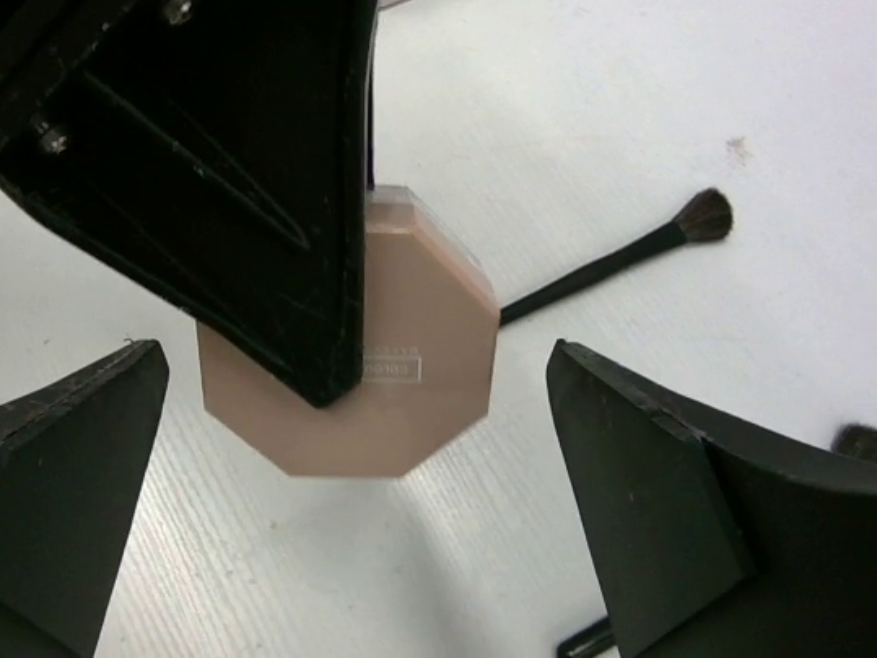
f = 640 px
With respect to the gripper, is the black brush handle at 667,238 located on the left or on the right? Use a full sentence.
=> To grasp the black brush handle at 667,238, the jaws have to slide right.
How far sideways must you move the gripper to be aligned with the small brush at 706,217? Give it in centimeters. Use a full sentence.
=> The sideways correction needed to align the end effector with the small brush at 706,217 is 19.1 centimeters to the right.
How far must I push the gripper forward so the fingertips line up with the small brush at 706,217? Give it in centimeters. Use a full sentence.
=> Ignoring sideways offset, the small brush at 706,217 is ahead of the fingertips along the gripper's axis by 16.5 centimeters.
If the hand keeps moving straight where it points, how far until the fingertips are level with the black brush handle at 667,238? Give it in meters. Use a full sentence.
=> The forward distance from the fingertips along the gripper's axis to the black brush handle at 667,238 is 0.155 meters.
